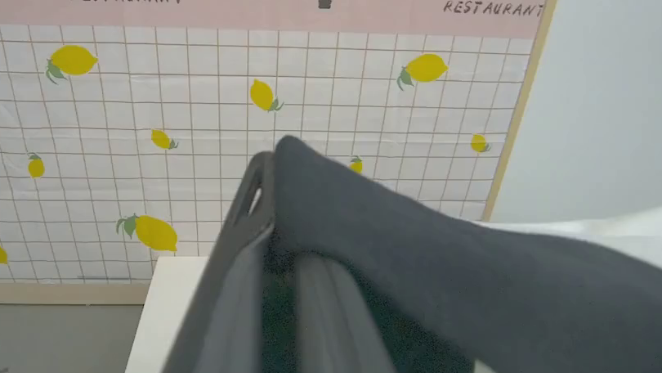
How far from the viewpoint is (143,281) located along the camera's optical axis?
83.7 cm

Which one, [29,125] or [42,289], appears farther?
[42,289]

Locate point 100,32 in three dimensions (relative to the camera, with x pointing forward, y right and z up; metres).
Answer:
(0.557, -0.359, 0.240)

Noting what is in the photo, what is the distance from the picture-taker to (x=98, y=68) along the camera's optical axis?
1.919 feet

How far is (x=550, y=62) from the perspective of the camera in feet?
3.06

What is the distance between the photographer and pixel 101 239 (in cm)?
76.1

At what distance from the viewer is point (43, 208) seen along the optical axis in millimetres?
700

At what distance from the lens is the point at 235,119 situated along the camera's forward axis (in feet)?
2.25

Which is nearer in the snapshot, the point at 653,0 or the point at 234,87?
the point at 234,87

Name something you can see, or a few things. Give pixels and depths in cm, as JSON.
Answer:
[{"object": "white box", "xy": [160, 338], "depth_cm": 66.2}, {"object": "lemon-patterned grid sheet", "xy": [148, 126], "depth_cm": 65.6}]

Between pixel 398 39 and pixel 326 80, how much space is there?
135mm

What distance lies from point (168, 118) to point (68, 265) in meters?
0.41

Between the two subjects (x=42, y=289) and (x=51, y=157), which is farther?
(x=42, y=289)

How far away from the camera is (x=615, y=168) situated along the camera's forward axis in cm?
114.0

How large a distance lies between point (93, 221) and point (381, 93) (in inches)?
23.57

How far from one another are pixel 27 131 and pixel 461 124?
0.78 meters

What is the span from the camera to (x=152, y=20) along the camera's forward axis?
0.56 m

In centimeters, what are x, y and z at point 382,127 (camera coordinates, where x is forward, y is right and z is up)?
(74.8, 9.3, 11.0)
